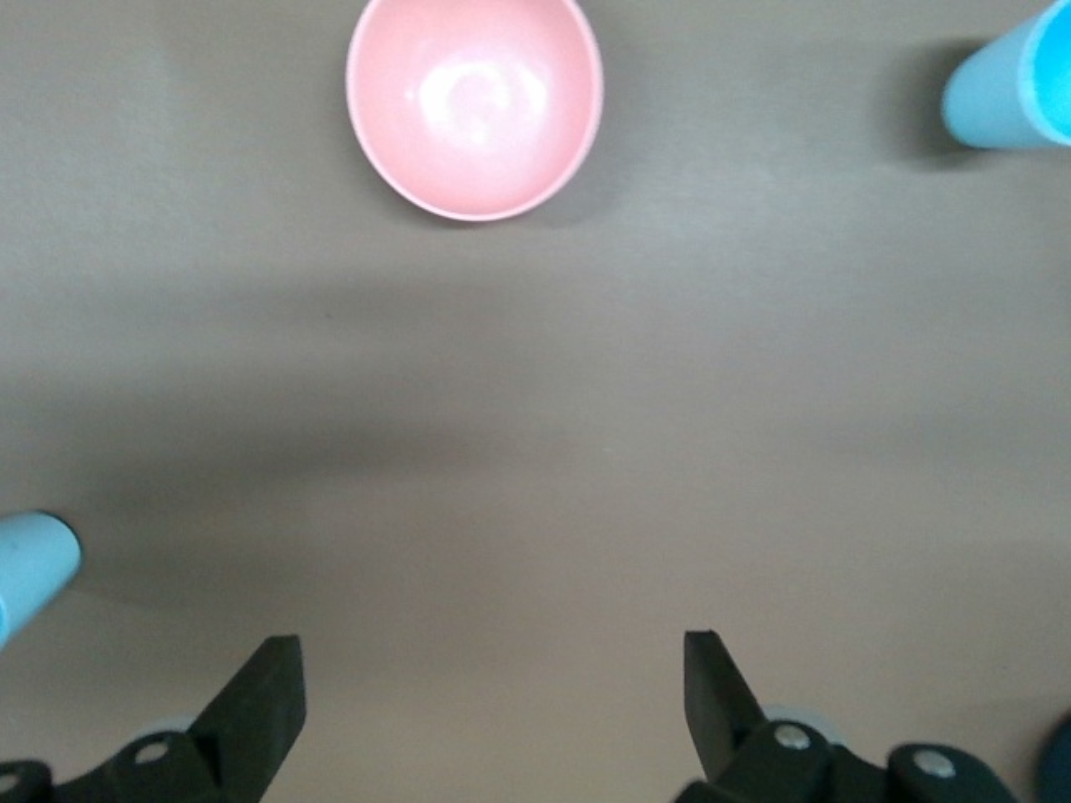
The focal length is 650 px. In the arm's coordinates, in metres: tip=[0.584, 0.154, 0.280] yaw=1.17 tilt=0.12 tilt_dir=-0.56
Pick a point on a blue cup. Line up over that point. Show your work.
Blue cup: pixel (1009, 92)
Where the gripper would land: (527, 394)
Gap right in the image ≈ 0.255 m
Gap up in the image ≈ 0.171 m
Image right, in the arm's axes = (cos(yaw), sin(yaw)) = (cos(1.17), sin(1.17)) = (0.390, 0.921)
Image up, in the arm's axes = (-sin(yaw), cos(yaw)) = (-0.921, 0.390)
Move = gap right × image right + gap up × image up = 0.255 × (0.390, 0.921) + 0.171 × (-0.921, 0.390) = (-0.058, 0.302) m
Goal = tip + move = (0.584, 0.154) + (-0.058, 0.302) = (0.526, 0.456) m
Length of the move = √((-0.058)² + 0.302²) = 0.308 m
Already lined up (within 0.02 m)? 0.308 ≥ 0.02, so no
